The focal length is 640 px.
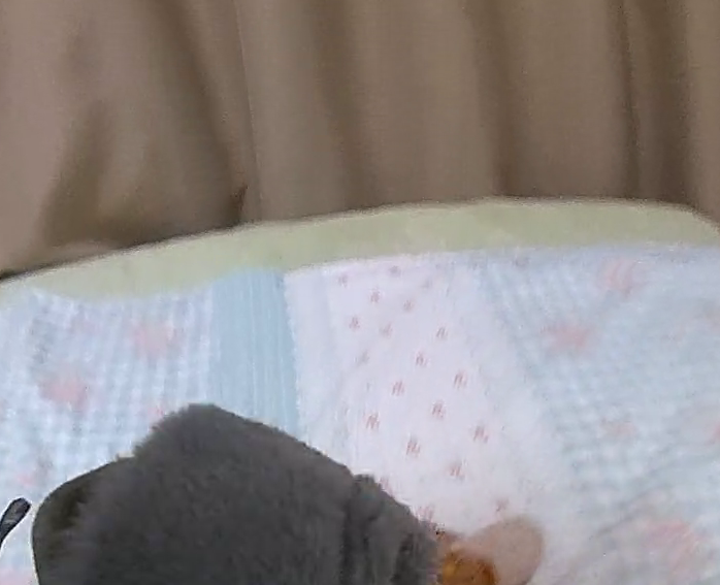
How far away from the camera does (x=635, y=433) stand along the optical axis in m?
0.39

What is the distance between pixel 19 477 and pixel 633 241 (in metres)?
0.60

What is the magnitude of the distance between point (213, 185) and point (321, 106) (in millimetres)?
154

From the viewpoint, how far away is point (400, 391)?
0.44 meters

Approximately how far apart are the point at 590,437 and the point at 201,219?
19.59 inches

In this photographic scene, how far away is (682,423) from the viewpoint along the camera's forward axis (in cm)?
39.7

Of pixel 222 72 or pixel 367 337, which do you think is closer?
pixel 367 337

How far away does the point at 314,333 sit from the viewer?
19.66 inches

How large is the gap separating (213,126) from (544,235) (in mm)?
368

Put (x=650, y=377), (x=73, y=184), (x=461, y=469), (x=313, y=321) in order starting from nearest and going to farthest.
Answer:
(x=461, y=469) < (x=650, y=377) < (x=313, y=321) < (x=73, y=184)

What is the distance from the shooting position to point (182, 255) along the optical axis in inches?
25.03

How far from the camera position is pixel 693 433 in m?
0.39

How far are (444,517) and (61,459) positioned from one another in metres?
0.26

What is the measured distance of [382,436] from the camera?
0.40 meters

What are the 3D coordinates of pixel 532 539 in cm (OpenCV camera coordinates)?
(10.2, 12.8, 32.8)

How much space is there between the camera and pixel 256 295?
55.1cm

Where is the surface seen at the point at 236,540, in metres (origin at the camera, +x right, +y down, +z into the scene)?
(-0.015, 0.031, 0.075)

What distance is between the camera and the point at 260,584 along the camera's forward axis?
0.07 meters

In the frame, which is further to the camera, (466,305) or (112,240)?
(112,240)

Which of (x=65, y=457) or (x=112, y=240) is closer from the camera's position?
(x=65, y=457)

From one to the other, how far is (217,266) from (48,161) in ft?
0.74

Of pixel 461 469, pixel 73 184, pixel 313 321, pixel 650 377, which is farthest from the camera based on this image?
pixel 73 184

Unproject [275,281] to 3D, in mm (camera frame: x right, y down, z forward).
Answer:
(-75, -10, 569)
